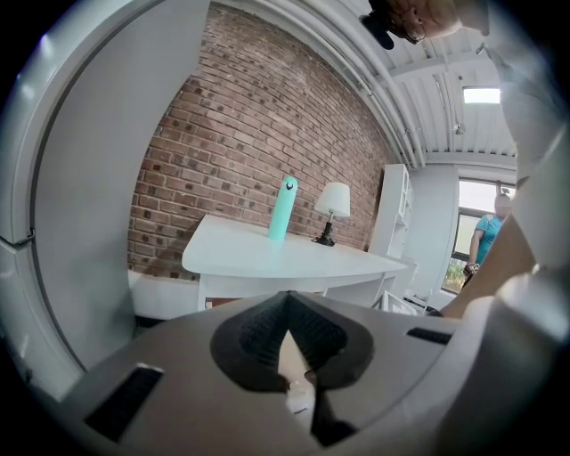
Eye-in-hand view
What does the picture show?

A wide-angle view past a gripper shows a white desk with a tall teal object and a lamp against a brick wall, with people at the right.

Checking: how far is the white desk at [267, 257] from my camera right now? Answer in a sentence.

The white desk at [267, 257] sits about 243 millimeters away.

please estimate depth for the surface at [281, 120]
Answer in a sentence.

That's 719 millimeters.

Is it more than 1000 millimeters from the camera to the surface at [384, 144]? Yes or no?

yes

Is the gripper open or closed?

It looks closed, with the tips together.

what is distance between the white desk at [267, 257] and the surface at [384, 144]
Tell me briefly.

Around 2330 millimeters.

